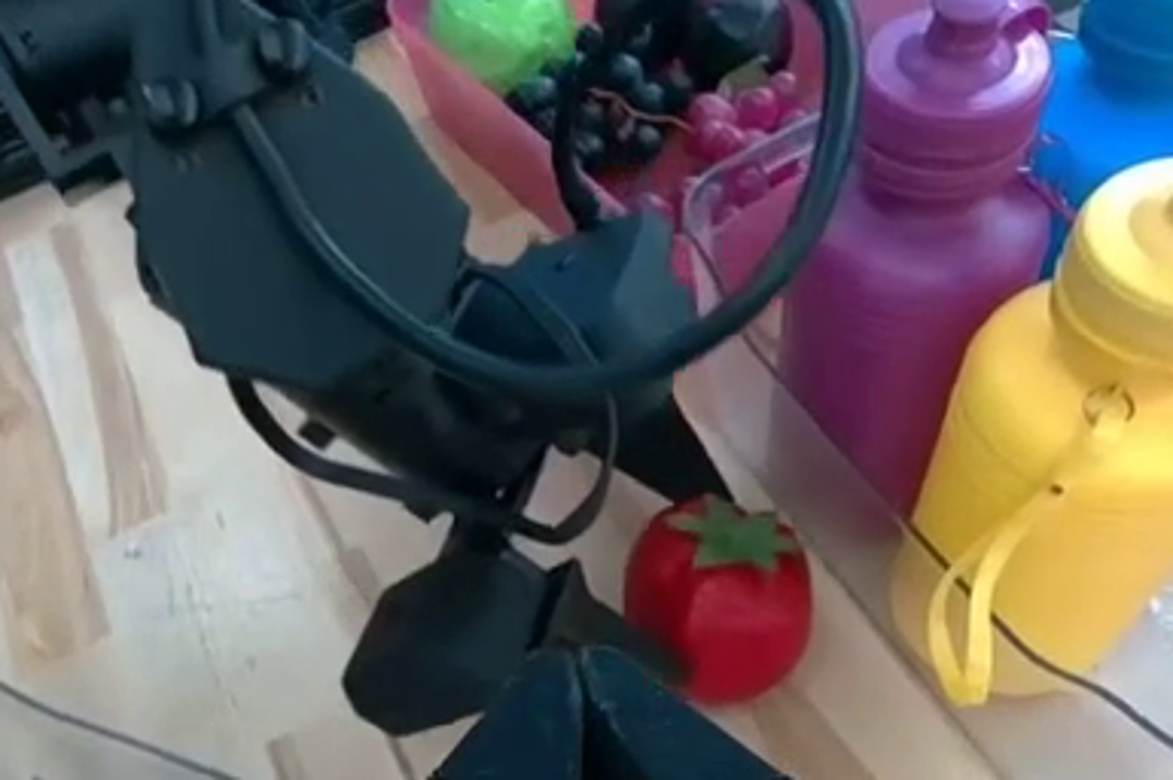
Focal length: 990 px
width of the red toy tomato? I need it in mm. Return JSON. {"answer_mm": 54}
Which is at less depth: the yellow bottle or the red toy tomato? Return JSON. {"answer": "yellow bottle"}
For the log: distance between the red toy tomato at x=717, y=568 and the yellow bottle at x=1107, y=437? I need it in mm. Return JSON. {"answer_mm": 118}
